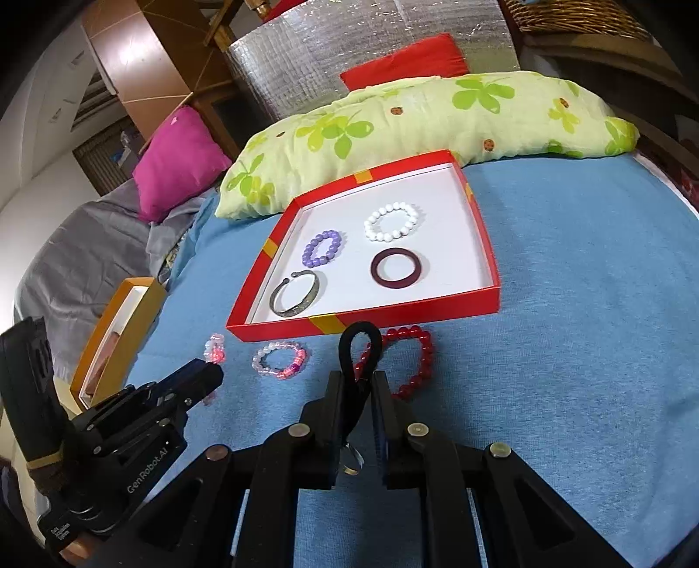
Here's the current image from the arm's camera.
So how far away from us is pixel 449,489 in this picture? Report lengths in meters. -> 0.051 m.
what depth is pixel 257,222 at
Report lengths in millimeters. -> 520 mm.
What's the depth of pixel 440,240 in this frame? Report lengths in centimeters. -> 25.1 cm.
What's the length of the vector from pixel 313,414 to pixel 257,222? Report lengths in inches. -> 20.4 in.
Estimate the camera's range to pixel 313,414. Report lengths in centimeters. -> 9.0 cm.
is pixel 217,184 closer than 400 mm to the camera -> No.
